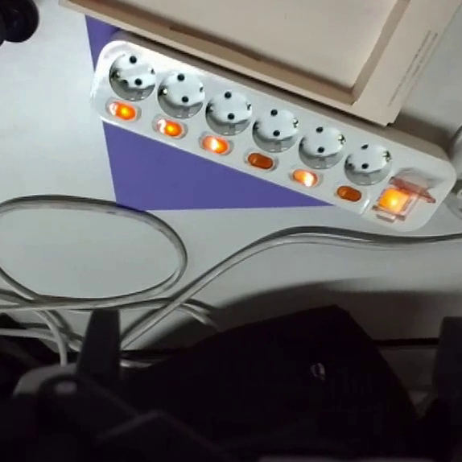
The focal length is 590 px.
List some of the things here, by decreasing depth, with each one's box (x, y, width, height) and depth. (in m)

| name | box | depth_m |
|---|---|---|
| purple paper sheet | [87, 19, 240, 192] | 0.573 |
| white power strip | [91, 32, 365, 199] | 0.505 |

